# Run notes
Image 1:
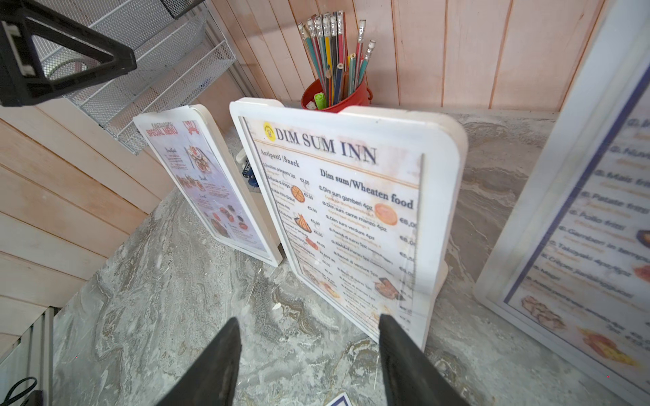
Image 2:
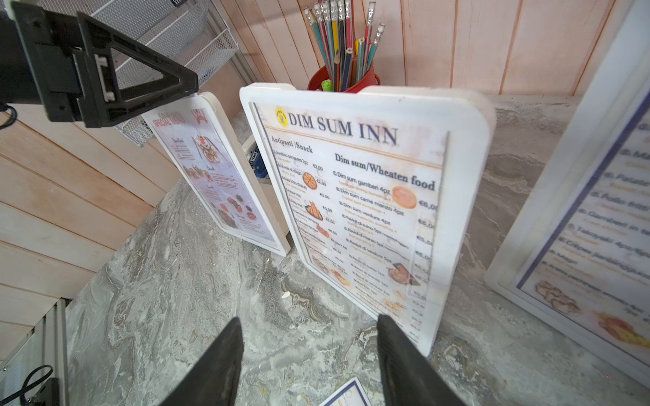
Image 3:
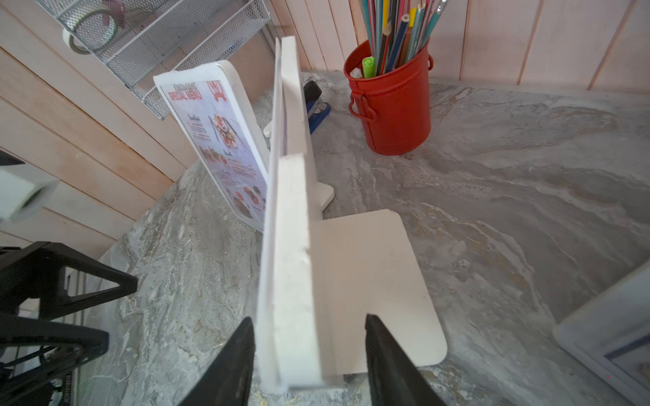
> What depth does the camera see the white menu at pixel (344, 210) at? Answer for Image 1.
14.9 centimeters
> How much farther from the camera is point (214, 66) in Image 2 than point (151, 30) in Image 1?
8.2 centimeters
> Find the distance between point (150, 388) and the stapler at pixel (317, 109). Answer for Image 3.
48.3 centimeters
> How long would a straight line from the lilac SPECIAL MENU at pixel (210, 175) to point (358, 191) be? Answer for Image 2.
22.7 centimeters
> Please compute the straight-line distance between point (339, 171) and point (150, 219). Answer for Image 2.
61.6 centimeters
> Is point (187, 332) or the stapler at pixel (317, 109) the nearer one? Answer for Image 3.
point (187, 332)
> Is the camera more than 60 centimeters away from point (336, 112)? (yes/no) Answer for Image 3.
no
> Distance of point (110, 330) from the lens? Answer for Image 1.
41.5 centimeters
